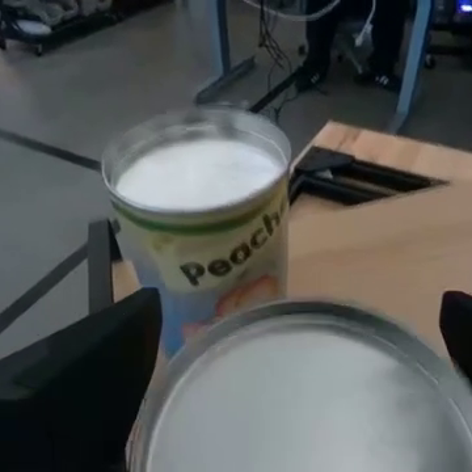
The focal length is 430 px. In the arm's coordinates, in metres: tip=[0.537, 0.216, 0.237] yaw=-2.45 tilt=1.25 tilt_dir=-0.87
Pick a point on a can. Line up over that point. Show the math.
Can: pixel (310, 388)
Going straight down, the gripper lands at: (305, 465)
Offset right in the picture ≈ -0.003 m
Offset up in the picture ≈ -0.027 m (as if seen from straight overhead; perspective puts the point's pixel above the landing spot)
Picture right, in the arm's axes = (cos(yaw), sin(yaw)) = (cos(-2.45), sin(-2.45)) = (-0.770, -0.638)
Picture up, in the arm's axes = (-sin(yaw), cos(yaw)) = (0.638, -0.770)
Move = offset right · picture right + offset up · picture up = -0.003 · (-0.770, -0.638) + (-0.027) · (0.638, -0.770) = (-0.015, 0.023) m
Target = tip + move = (0.537, 0.216) + (-0.015, 0.023) = (0.522, 0.239) m
Length of the move = √((-0.015)² + 0.023²) = 0.027 m
Already lined up (within 0.02 m)? 0.027 ≥ 0.02, so no
